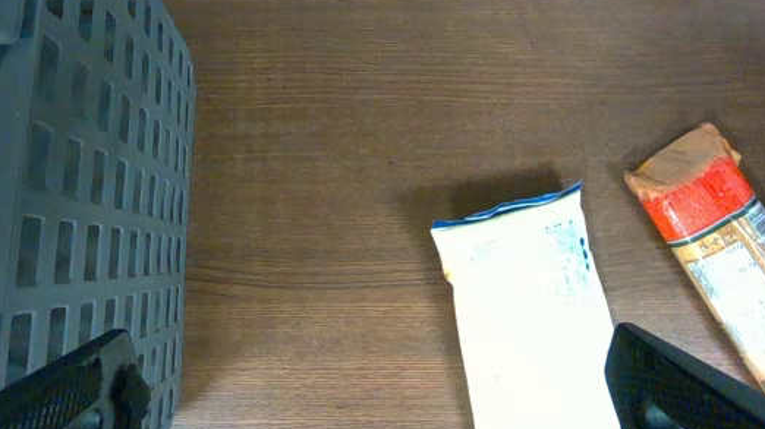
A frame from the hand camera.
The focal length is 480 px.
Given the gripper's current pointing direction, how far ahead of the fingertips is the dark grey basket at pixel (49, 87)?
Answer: 123 millimeters
